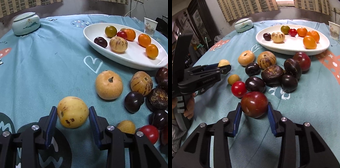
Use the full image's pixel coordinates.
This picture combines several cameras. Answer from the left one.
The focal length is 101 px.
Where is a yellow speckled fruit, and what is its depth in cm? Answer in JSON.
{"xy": [73, 112], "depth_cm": 10.3}
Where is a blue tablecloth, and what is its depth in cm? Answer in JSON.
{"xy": [33, 71], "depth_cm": 19.4}
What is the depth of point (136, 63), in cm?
14.7
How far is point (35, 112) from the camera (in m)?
0.135
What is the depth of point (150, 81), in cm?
12.5
